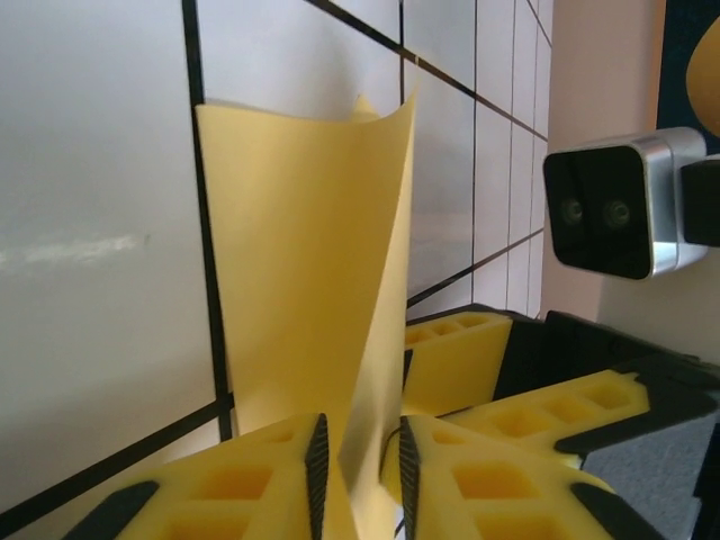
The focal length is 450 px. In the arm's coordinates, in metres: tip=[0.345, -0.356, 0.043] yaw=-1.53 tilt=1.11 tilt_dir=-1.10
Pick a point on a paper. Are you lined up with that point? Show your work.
Paper: pixel (304, 259)
Where the gripper would land if lowered vertically: (261, 409)
Error right in the image ≈ 0.012 m
Error up in the image ≈ 0.037 m
Image right, in the arm's axes = (cos(yaw), sin(yaw)) = (cos(-1.53), sin(-1.53)) = (0.041, -0.999)
Image up, in the arm's axes = (-sin(yaw), cos(yaw)) = (0.999, 0.041)
Move = error right × image right + error up × image up = 0.012 × (0.041, -0.999) + 0.037 × (0.999, 0.041) = (0.037, -0.010) m
Target = tip + move = (0.345, -0.356) + (0.037, -0.010) = (0.382, -0.366) m
Length of the move = √(0.037² + (-0.010)²) = 0.038 m
Lined up (within 0.02 m)? 0.038 ≥ 0.02, so no
